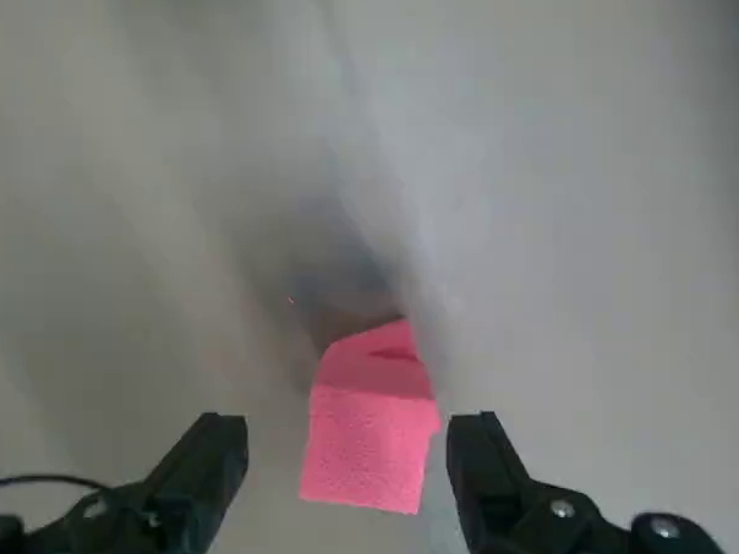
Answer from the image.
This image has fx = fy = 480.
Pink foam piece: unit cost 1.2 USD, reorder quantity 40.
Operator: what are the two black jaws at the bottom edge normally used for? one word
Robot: Gripping
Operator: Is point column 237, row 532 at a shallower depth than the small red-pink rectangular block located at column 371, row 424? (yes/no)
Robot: no
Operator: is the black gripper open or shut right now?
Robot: The gripper is open.
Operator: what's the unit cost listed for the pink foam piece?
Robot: The listed unit cost is 1.2 USD.
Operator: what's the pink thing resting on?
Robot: The pink object is resting on a plain grey surface.
